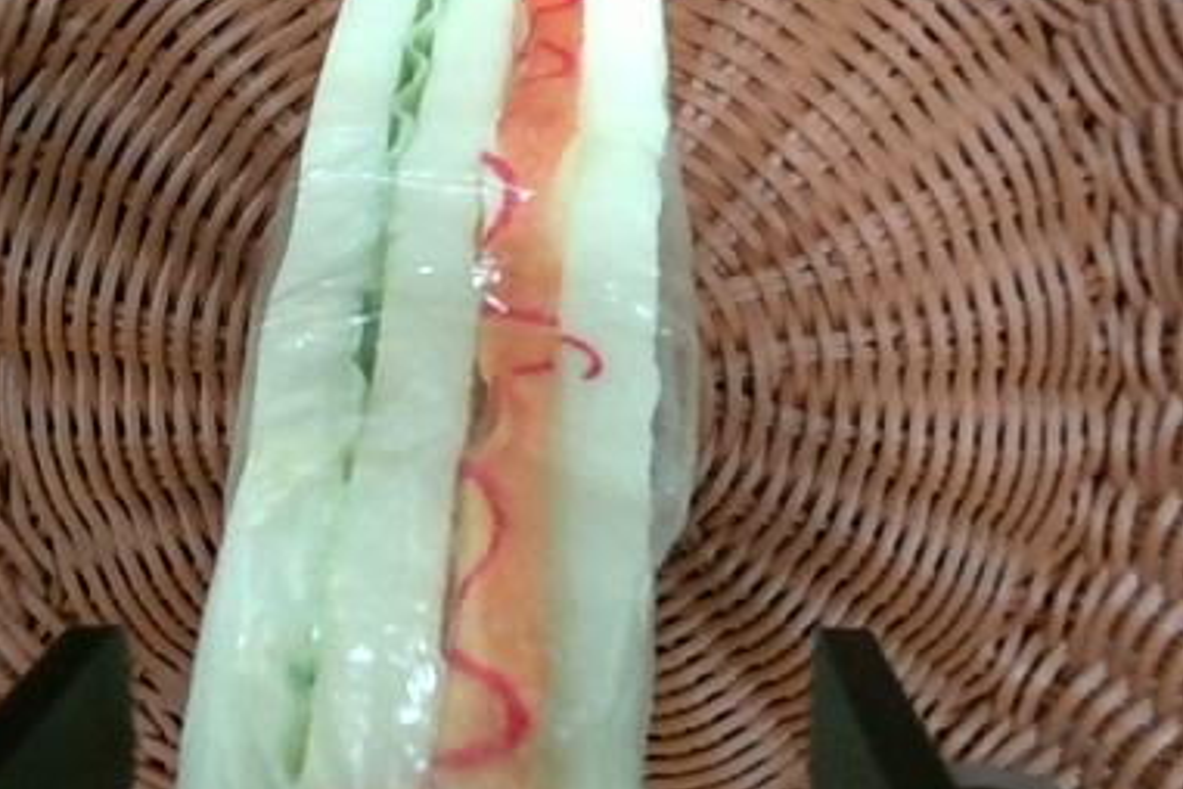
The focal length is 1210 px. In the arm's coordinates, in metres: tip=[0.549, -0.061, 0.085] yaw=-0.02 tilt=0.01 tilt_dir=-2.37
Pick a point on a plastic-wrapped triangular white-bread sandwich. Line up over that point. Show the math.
Plastic-wrapped triangular white-bread sandwich: pixel (451, 436)
Spot straight below the gripper: (481, 653)
Gap right in the picture ~ -0.001 m
Gap up in the picture ~ 0.037 m
Picture right, in the arm's axes = (cos(yaw), sin(yaw)) = (cos(-0.02), sin(-0.02)) = (1.000, -0.020)
Picture up, in the arm's axes = (-sin(yaw), cos(yaw)) = (0.020, 1.000)
Move = gap right * picture right + gap up * picture up = -0.001 * (1.000, -0.020) + 0.037 * (0.020, 1.000) = (0.000, 0.037) m
Target = tip + move = (0.549, -0.061) + (0.000, 0.037) = (0.549, -0.024) m
Distance to move = sqrt(0.000**2 + 0.037**2) = 0.037 m
Lined up before the move (within 0.02 m)? 0.037 >= 0.02, so no
